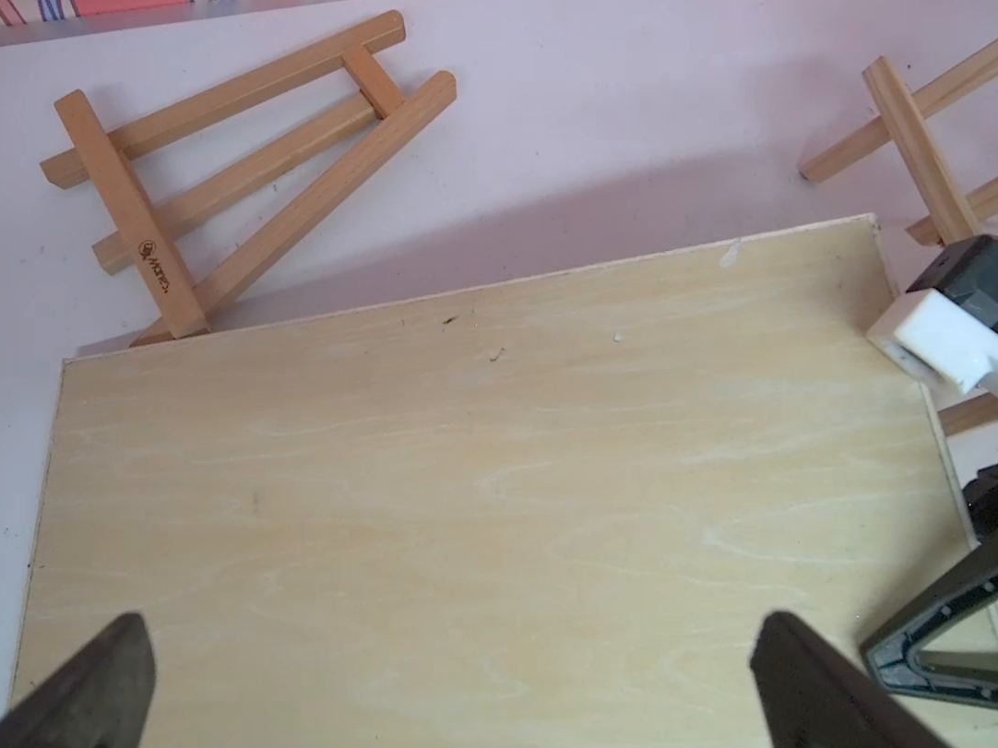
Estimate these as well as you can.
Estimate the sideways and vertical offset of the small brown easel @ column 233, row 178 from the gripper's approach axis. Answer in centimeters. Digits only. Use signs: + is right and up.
(-15.3, -3.7)
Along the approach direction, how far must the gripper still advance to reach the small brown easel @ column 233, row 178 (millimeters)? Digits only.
366
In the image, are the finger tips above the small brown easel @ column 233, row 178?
no
